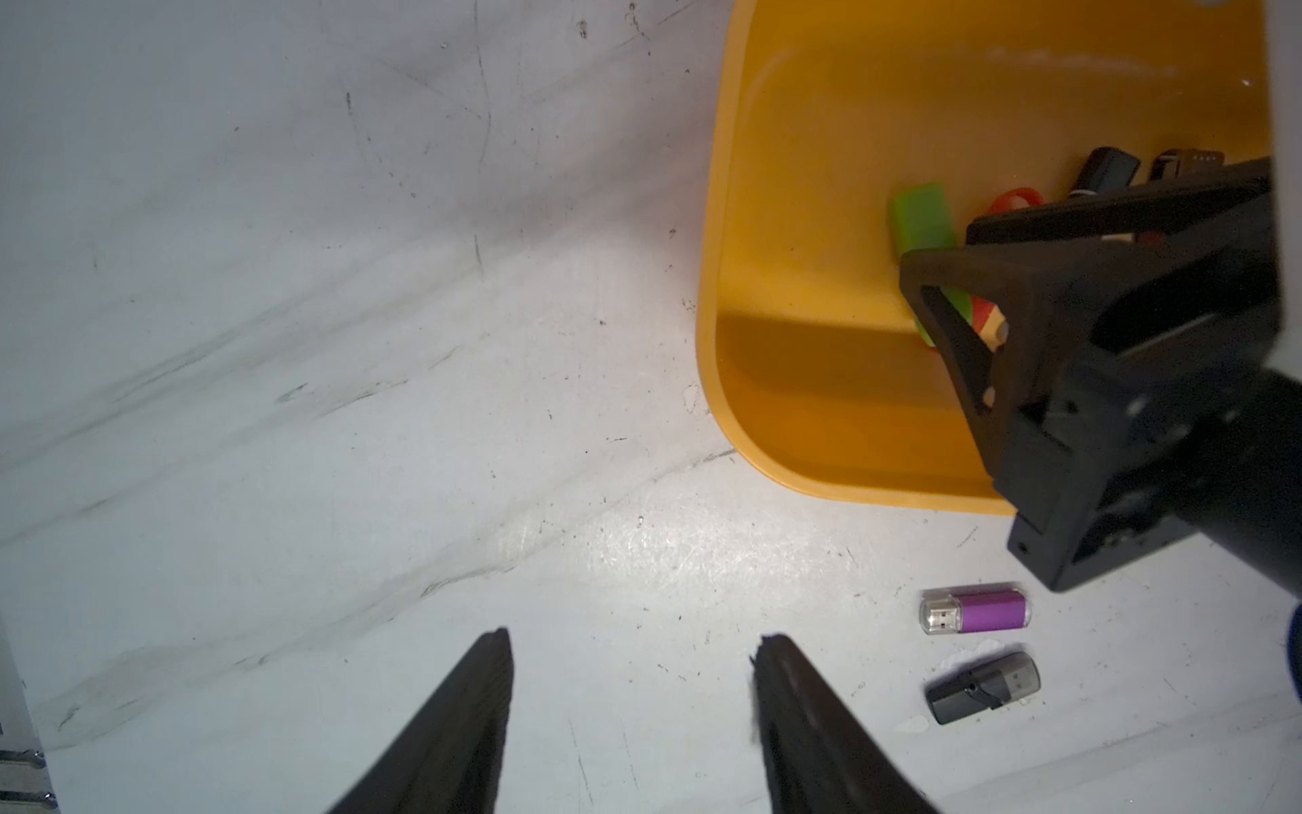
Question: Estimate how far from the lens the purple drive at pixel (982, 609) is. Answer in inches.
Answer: About 8.7 inches

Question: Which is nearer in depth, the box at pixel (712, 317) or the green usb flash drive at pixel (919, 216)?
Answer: The box

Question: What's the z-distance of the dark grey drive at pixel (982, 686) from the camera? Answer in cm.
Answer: About 22.9 centimetres

